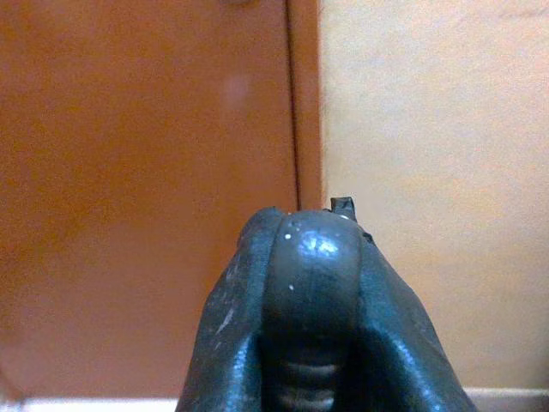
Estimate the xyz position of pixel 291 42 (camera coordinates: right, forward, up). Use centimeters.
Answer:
(1.8, 42.9, 19.6)

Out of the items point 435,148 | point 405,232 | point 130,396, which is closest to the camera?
point 435,148

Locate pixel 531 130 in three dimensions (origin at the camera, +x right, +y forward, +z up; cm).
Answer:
(34.1, 46.4, 9.4)

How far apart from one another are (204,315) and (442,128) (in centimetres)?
48.4

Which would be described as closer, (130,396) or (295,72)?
(295,72)

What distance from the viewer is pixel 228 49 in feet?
1.450

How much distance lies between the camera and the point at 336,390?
0.060 metres

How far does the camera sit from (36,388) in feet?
2.930

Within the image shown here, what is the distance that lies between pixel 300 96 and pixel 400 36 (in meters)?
0.138

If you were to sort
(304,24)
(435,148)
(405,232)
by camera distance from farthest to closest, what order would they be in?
(405,232)
(435,148)
(304,24)

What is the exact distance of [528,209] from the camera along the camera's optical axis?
52.2cm

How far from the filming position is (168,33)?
437 mm

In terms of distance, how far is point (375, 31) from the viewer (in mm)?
418

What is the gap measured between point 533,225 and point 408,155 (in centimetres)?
23.5

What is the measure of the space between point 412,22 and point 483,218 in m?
0.311

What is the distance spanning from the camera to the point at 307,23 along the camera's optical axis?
414 mm

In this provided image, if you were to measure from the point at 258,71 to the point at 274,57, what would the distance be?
0.092 ft

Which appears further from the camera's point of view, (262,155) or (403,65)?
(262,155)

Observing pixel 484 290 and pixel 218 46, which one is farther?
pixel 484 290

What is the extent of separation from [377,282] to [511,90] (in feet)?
1.625

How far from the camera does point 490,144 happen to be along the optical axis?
47.7 cm

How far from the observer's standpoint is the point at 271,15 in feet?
1.368

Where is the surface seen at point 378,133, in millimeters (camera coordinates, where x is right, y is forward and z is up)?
(142, 482, 94)
